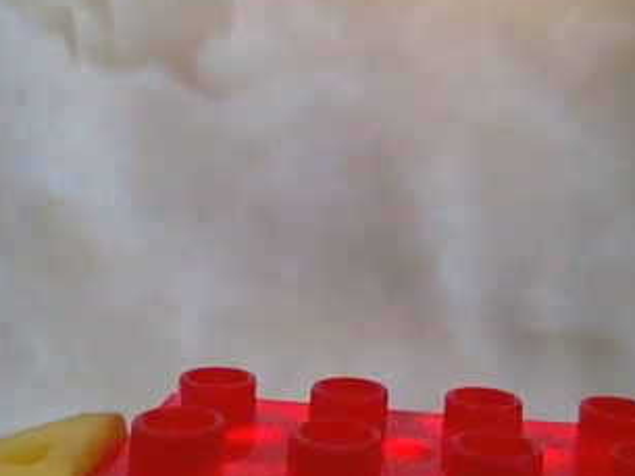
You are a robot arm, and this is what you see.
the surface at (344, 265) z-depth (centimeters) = 17.4
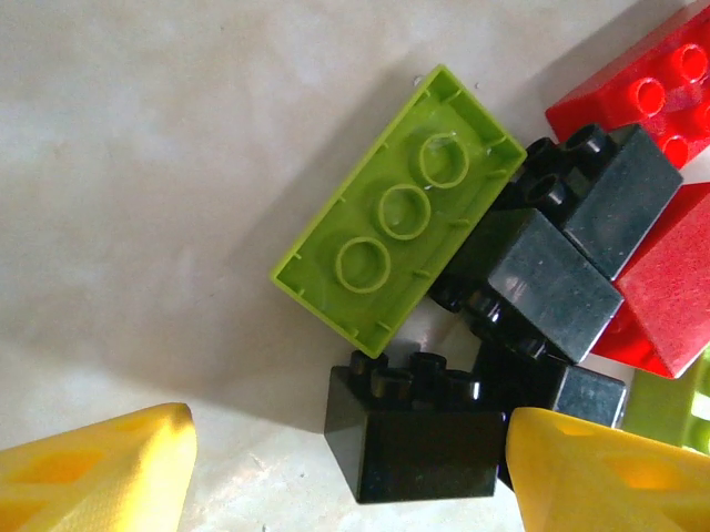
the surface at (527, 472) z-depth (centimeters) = 8.5
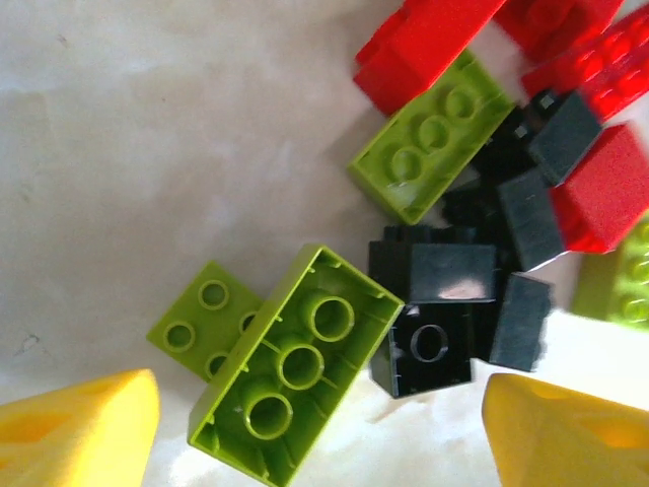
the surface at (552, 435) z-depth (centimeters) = 6.8
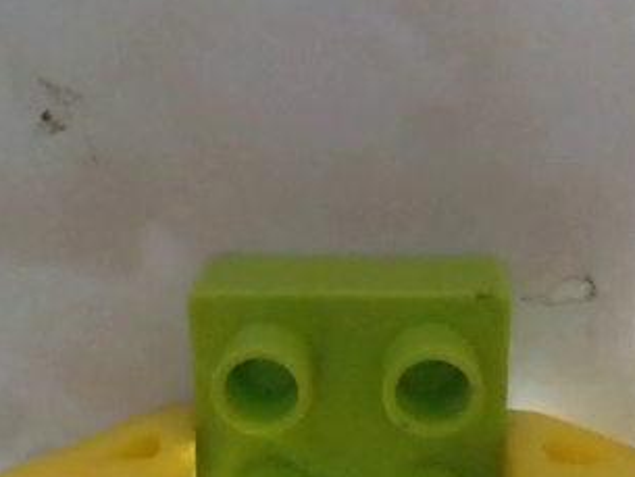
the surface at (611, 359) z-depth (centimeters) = 9.1
